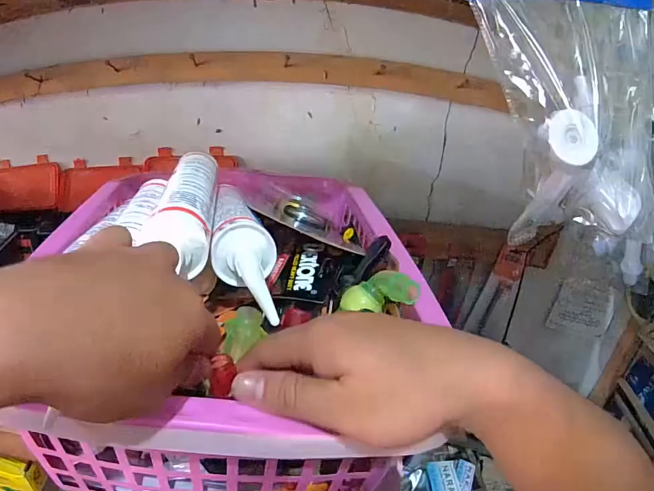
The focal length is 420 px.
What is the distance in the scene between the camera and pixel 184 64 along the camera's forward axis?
51.6 centimetres

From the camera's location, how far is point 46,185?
573 millimetres

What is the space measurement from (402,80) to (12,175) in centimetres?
65.5

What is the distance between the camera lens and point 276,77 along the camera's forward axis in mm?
562

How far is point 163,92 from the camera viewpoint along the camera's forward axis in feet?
1.80

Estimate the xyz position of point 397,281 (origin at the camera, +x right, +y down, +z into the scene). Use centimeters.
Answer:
(5.2, 2.5, 30.5)

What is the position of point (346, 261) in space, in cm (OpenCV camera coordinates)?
(1.8, 1.4, 37.8)

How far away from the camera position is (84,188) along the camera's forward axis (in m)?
0.59

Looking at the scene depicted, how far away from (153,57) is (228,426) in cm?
51.5

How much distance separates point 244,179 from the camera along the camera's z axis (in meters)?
0.52

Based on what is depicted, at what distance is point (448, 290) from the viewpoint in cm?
73.3

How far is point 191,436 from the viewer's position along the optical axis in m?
0.16

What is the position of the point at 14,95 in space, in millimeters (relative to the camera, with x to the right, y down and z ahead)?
(-467, -258, 490)

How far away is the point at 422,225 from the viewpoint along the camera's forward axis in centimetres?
74.4
